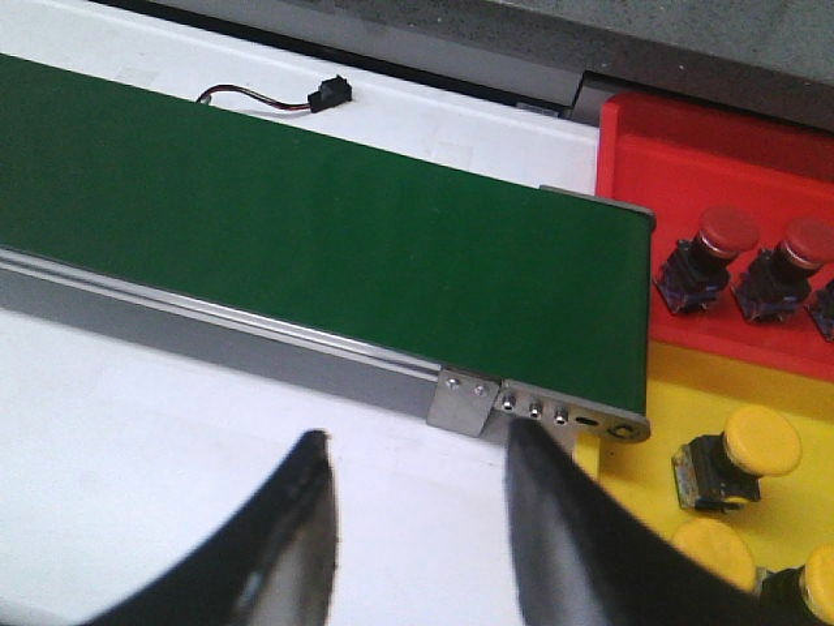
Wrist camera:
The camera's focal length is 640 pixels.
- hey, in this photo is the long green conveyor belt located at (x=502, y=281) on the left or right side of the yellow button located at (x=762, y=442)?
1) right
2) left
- 2
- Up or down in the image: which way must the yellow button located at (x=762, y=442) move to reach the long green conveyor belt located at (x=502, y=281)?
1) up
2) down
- 1
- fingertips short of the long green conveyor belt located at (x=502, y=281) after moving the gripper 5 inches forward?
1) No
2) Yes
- 2
